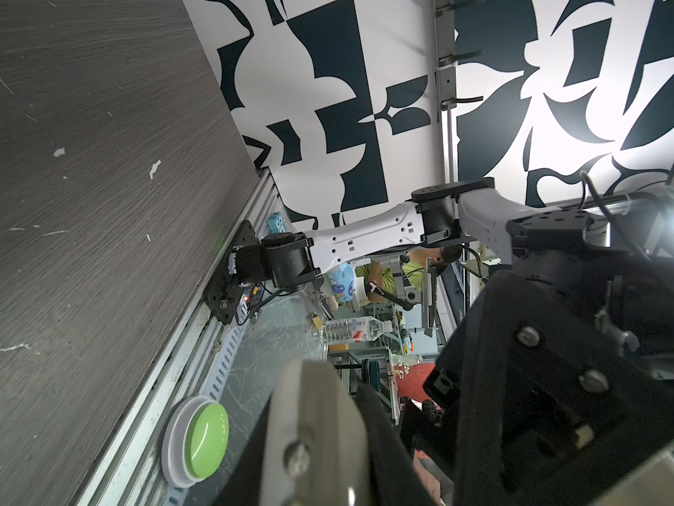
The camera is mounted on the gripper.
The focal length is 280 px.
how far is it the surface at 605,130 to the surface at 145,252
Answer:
roughly 90.2 cm
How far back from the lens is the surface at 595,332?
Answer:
roughly 10.9 cm
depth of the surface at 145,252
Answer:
roughly 32.4 cm
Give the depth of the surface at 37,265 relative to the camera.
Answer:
roughly 22.1 cm
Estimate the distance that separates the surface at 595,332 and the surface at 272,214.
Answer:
roughly 64.3 cm
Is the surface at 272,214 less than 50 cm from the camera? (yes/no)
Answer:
no
